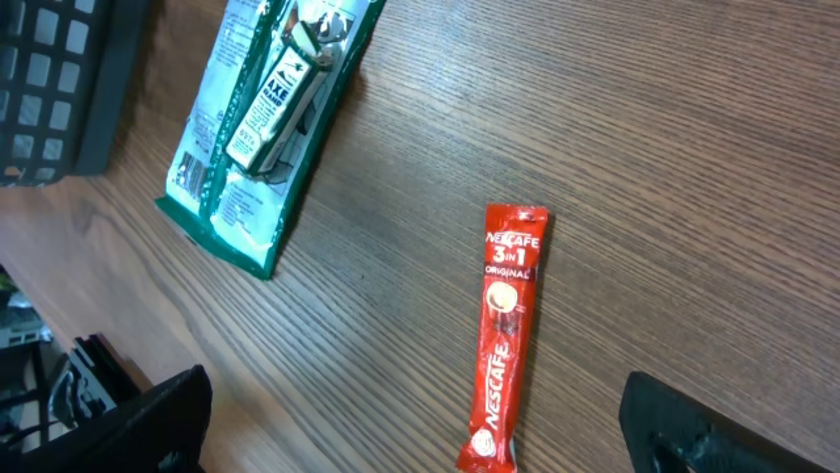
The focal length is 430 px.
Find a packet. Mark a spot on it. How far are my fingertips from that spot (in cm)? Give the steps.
Where the fingertips would meet: at (414, 392), depth ≈ 9.5 cm
Packet: at (515, 227), depth ≈ 22.9 cm
Forward = object depth - fingertip depth = 22.9 - 9.5 = 13.4 cm
Right of the fingertips ≈ 5.4 cm
Down from the fingertips ≈ -3.9 cm
Straight-line distance = sqrt(forward^2 + right^2 + down^2) = sqrt(13.4^2 + 5.4^2 + (-3.9)^2) = 15.0 cm
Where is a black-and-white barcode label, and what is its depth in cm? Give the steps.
Pixel: (190, 168)
Opposite edges: (186, 191), (195, 158)
Size in pixels = sqrt((195 - 186)^2 + (191 - 158)^2) = 34 px
True size ≈ 2.9 cm
Depth = focal length * true size / size in pixels = 430 * 2.9 / 34 = 36.7 cm
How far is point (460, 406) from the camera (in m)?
0.255
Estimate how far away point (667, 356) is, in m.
0.203
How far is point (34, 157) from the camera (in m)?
0.386
